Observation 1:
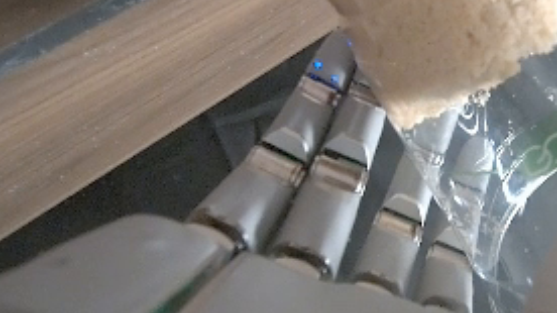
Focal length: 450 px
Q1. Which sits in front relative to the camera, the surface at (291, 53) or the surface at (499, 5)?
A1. The surface at (499, 5)

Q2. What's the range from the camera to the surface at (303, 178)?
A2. Approx. 4.6 inches

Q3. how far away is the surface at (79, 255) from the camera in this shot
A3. Approx. 3.0 inches

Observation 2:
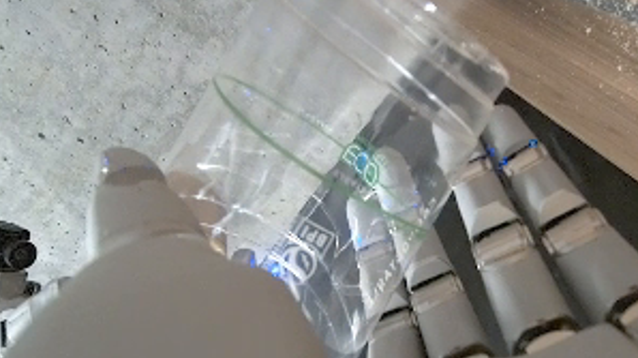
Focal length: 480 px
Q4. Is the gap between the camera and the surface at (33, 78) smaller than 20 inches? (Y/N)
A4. N

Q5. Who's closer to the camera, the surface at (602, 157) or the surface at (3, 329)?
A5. The surface at (3, 329)

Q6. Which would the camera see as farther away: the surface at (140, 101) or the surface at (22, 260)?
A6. The surface at (140, 101)

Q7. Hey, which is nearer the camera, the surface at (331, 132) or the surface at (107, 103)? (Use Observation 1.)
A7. The surface at (331, 132)

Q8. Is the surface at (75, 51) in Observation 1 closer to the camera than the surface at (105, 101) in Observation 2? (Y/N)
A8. Y

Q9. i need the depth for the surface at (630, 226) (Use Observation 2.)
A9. Approx. 18.7 inches

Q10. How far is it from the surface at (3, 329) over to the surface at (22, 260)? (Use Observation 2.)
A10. Approx. 1.8 inches

